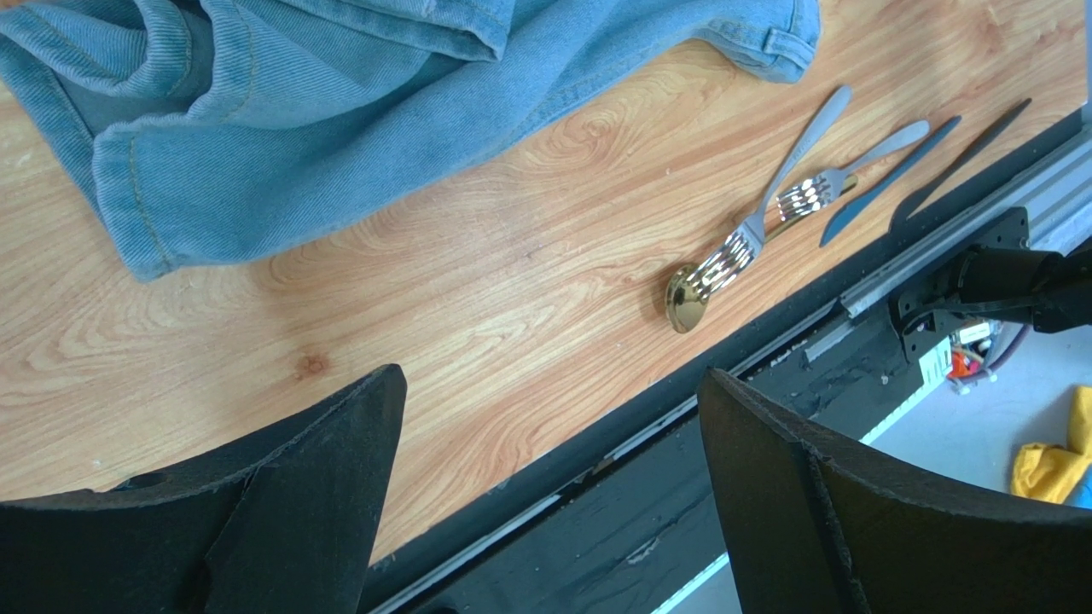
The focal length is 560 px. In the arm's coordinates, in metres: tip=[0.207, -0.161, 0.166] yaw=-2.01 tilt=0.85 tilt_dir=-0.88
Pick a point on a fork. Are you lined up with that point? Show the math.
Fork: pixel (816, 193)
Spot straight below the gripper: (421, 311)
Gap right in the image ≈ 0.279 m
Gap up in the image ≈ 0.074 m
Image right, in the arm's axes = (cos(yaw), sin(yaw)) = (cos(-2.01), sin(-2.01)) = (-0.425, -0.905)
Image up, in the arm's axes = (-sin(yaw), cos(yaw)) = (0.905, -0.425)
Move = gap right × image right + gap up × image up = 0.279 × (-0.425, -0.905) + 0.074 × (0.905, -0.425) = (-0.052, -0.284) m
Goal = tip + move = (0.207, -0.161) + (-0.052, -0.284) = (0.155, -0.445) m
Length of the move = √((-0.052)² + (-0.284)²) = 0.289 m
Lined up (within 0.02 m)? 0.289 ≥ 0.02, so no
